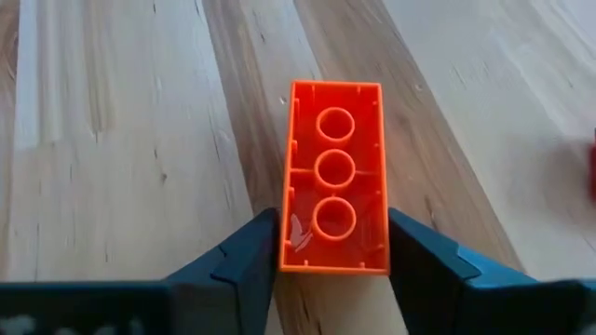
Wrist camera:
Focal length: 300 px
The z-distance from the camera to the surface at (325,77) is 13.7 centimetres.
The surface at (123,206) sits 11.5 centimetres from the camera.
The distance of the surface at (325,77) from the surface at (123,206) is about 9.9 centimetres.
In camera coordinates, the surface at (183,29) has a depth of 14.7 centimetres.
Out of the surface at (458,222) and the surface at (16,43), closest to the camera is the surface at (458,222).
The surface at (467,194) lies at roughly 11.8 centimetres from the camera.
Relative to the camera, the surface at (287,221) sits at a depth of 9.1 centimetres.
